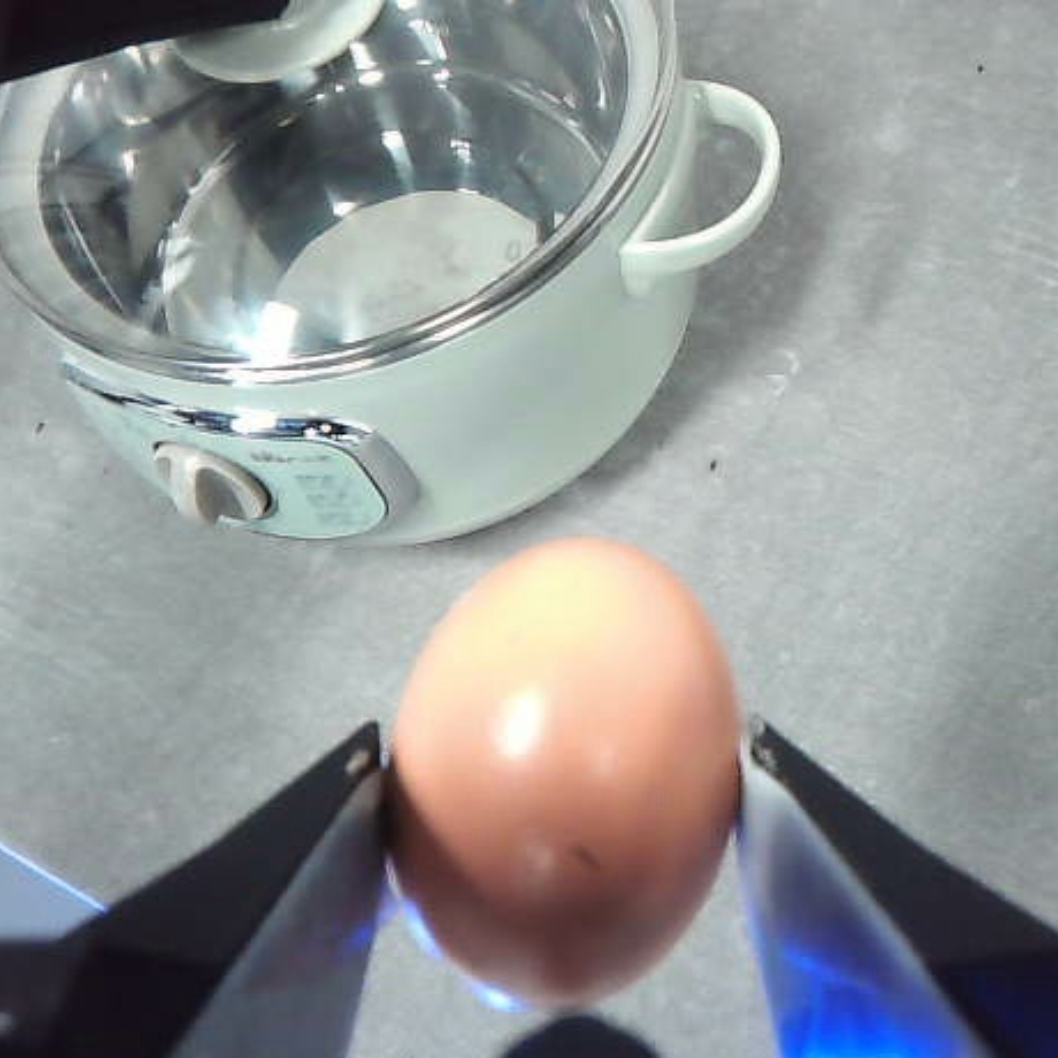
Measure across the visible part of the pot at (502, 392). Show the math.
True size ≈ 22.1 cm
Opposite edges: (53, 333), (767, 208)
Apparent size = √((767 - 53)² + (333 - 208)²) = 725 px
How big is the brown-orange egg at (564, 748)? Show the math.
True size ≈ 5.3 cm
Opposite edges: (557, 1004), (570, 540)
Apparent size = √((570 - 557)² + (1004 - 540)²) = 464 px
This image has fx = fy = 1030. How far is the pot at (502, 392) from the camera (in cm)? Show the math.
Depth = focal length · true size / apparent size = 1030 · 22.1 / 725 = 31.4 cm
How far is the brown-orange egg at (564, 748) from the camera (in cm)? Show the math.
Depth = focal length · true size / apparent size = 1030 · 5.3 / 464 = 11.8 cm
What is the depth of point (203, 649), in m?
0.416
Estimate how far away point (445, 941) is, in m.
0.114
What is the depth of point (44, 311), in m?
0.317
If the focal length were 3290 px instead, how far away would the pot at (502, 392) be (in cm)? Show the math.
Depth = focal length · true size / apparent size = 3290 · 22.1 / 725 = 100.3 cm
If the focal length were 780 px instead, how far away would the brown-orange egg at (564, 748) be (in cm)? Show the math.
Depth = focal length · true size / apparent size = 780 · 5.3 / 464 = 8.9 cm
